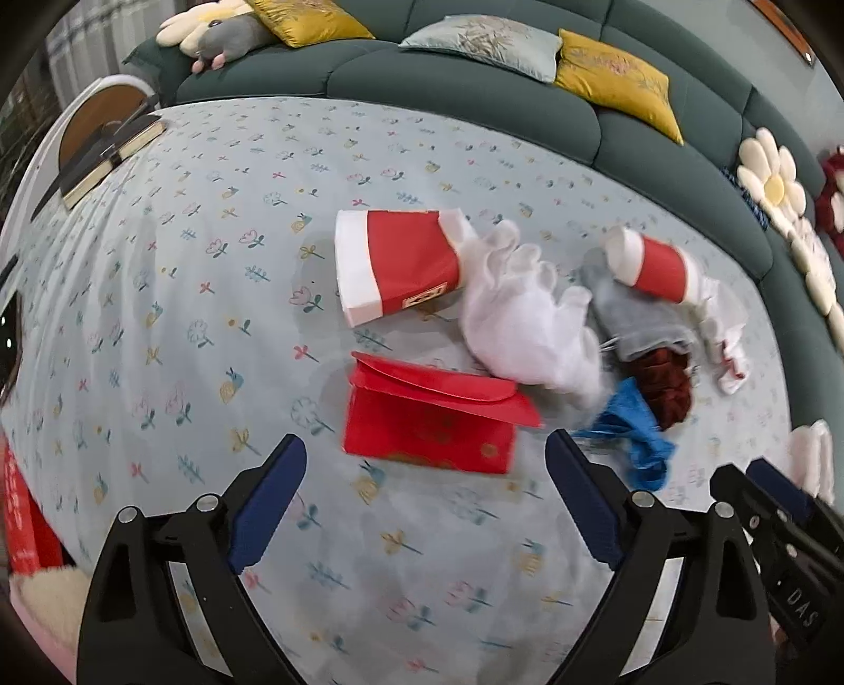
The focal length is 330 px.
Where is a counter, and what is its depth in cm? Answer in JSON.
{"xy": [211, 327], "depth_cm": 17.8}
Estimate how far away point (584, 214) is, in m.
0.280
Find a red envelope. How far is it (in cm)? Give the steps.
Location: (430, 422)
Opposite edges: (348, 402), (516, 428)
Apparent span = sqrt((516 - 348)^2 + (428 - 402)^2) = 170 px
Physical span: about 9.0 cm
Depth = focal length * physical span / apparent span = 330 * 9.0 / 170 = 17.5 cm
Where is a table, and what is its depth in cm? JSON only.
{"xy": [159, 295], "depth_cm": 18.3}
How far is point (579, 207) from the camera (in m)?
0.285
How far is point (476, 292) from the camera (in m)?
0.181
